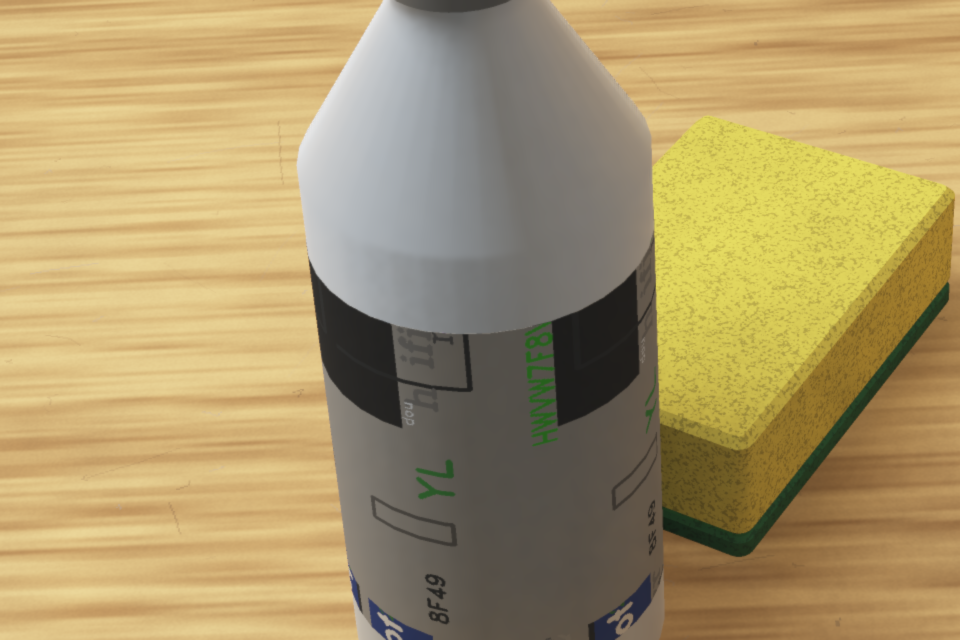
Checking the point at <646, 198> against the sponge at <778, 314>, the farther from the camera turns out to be the sponge at <778, 314>.
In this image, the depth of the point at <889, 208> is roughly 61.3 cm.
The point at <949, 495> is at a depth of 58.5 cm.
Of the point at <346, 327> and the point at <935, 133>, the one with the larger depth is the point at <935, 133>.
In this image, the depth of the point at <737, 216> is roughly 61.4 cm.
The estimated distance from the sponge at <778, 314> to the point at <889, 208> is 4.7 cm.
